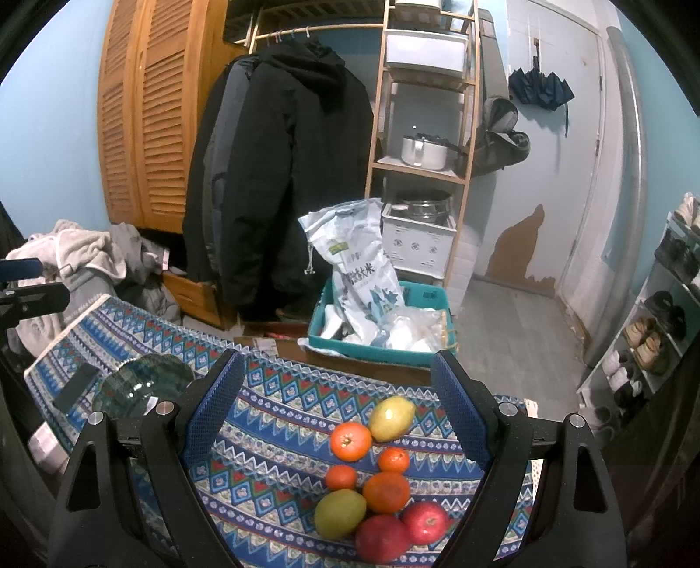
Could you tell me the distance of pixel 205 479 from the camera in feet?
0.913

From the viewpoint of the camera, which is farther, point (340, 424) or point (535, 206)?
point (535, 206)

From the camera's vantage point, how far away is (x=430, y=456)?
35.8 centimetres

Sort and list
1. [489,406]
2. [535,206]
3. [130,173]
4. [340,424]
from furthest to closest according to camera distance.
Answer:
[535,206], [130,173], [340,424], [489,406]

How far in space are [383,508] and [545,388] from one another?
3.408 feet

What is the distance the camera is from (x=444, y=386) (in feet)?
0.319

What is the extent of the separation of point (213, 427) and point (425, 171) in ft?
2.555

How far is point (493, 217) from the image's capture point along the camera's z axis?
136.1 centimetres

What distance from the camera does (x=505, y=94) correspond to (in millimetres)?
546

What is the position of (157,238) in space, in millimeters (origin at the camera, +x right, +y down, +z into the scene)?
(-832, -204, 1027)

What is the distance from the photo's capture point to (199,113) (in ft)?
1.997

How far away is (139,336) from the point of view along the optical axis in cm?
50.7

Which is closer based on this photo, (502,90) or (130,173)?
(502,90)

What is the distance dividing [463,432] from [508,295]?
170.4cm

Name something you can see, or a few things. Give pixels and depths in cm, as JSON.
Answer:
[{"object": "green mango", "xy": [339, 512], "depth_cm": 24.1}, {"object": "yellow mango", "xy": [392, 418], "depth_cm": 36.1}, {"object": "teal crate", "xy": [381, 341], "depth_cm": 62.6}]

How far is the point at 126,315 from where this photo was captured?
1.803ft

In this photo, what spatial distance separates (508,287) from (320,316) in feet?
4.649

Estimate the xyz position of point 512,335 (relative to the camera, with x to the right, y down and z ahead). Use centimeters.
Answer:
(87.7, 26.6, 114.4)
